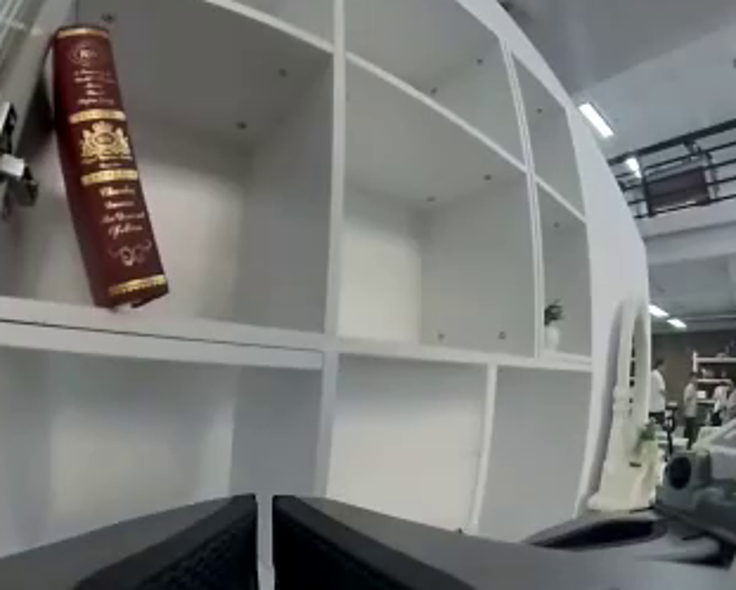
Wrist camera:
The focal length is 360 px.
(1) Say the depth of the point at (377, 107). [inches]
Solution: roughly 18.1 inches
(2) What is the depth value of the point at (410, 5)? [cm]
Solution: roughly 59.7 centimetres
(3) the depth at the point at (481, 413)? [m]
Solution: roughly 0.918 metres
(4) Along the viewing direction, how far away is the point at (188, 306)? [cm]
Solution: roughly 46.0 centimetres
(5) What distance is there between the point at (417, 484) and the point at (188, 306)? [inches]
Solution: roughly 24.5 inches
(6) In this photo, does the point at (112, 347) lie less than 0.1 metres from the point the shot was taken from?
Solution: no
